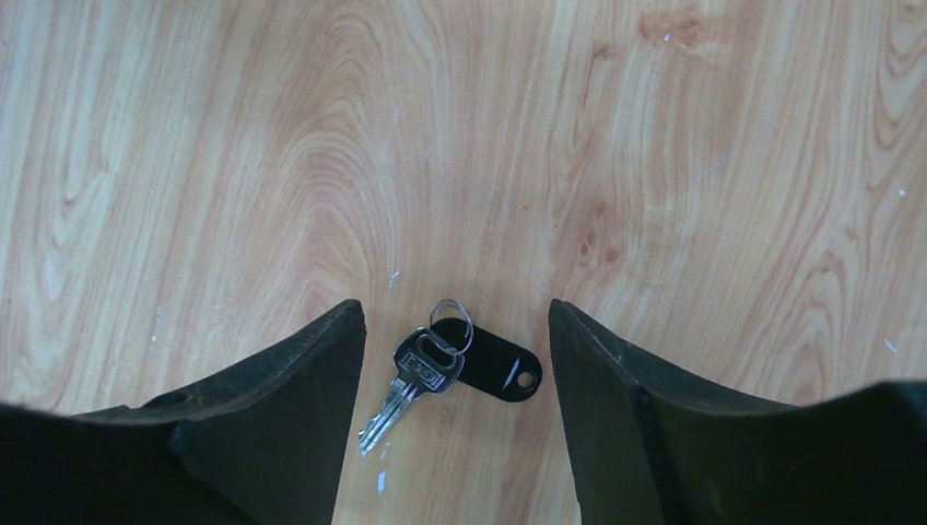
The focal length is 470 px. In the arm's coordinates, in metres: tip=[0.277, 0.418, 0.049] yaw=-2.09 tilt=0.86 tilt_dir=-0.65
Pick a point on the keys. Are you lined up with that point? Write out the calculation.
Keys: pixel (413, 375)
Where the gripper would land, going straight down: (432, 305)
Offset right in the picture ≈ -0.007 m
Offset up in the picture ≈ -0.026 m
Picture right, in the arm's axes = (cos(yaw), sin(yaw)) = (cos(-2.09), sin(-2.09)) = (-0.496, -0.868)
Picture up, in the arm's axes = (-sin(yaw), cos(yaw)) = (0.868, -0.496)
Move = offset right × picture right + offset up × picture up = -0.007 × (-0.496, -0.868) + (-0.026) × (0.868, -0.496) = (-0.019, 0.019) m
New position = tip + move = (0.277, 0.418) + (-0.019, 0.019) = (0.258, 0.437) m
Distance to move = √((-0.019)² + 0.019²) = 0.027 m
Lined up (within 0.02 m)? 0.027 ≥ 0.02, so no
